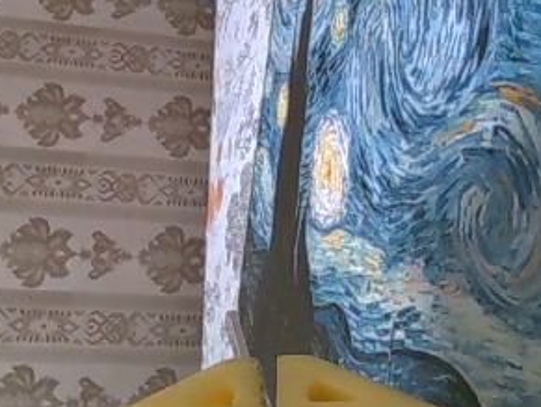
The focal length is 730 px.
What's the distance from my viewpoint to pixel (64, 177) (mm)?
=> Depth: 747mm.
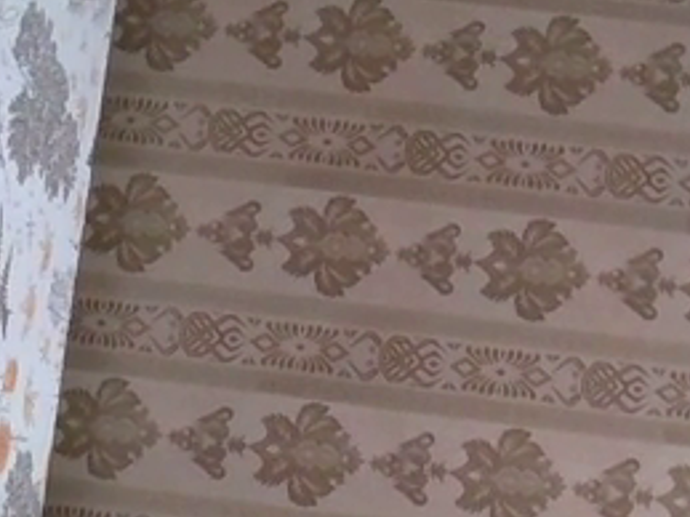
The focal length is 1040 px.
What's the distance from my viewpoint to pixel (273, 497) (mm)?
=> Depth: 675mm.
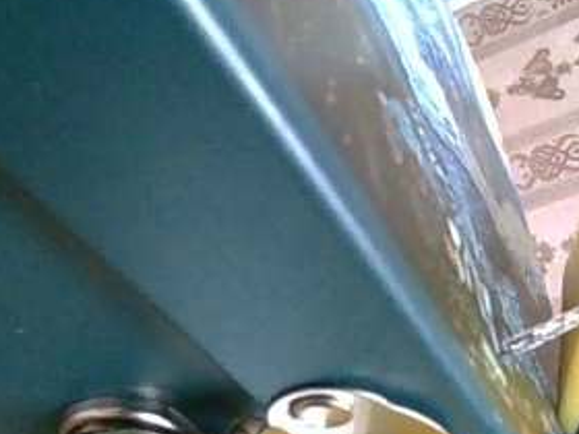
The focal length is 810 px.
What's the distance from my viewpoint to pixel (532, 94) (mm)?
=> Depth: 707mm.
